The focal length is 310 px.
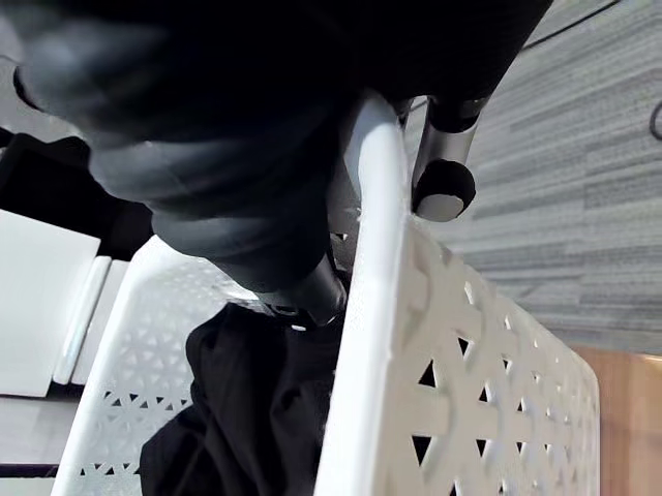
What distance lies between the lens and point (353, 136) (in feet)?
0.207

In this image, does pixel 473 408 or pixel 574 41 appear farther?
pixel 574 41

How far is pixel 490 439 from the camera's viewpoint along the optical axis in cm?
7.6

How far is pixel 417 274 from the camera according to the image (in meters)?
0.062

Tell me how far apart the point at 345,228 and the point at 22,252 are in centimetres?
46.1

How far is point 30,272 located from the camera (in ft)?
1.209

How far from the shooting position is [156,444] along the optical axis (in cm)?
17.6

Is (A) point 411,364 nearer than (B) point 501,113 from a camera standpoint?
Yes

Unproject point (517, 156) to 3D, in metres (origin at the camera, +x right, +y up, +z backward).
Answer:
(0.439, 0.230, -0.700)

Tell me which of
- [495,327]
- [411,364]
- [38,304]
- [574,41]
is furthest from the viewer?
[574,41]

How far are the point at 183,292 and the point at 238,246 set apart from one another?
151 millimetres

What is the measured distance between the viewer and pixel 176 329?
0.193m

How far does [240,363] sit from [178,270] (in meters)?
0.065

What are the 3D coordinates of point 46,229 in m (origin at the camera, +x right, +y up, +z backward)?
(-0.343, 0.036, -0.387)

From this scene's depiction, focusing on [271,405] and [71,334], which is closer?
[271,405]

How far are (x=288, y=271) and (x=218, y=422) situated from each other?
129mm

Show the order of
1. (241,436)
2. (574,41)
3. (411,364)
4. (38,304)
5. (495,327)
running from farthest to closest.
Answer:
1. (574,41)
2. (38,304)
3. (241,436)
4. (495,327)
5. (411,364)

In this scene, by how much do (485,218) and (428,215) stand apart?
0.701 meters

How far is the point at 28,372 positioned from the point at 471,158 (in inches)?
36.41

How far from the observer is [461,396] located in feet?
0.230

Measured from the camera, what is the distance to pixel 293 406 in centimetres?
14.8

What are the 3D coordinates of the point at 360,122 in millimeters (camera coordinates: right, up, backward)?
(8, 27, -63)

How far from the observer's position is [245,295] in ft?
0.651
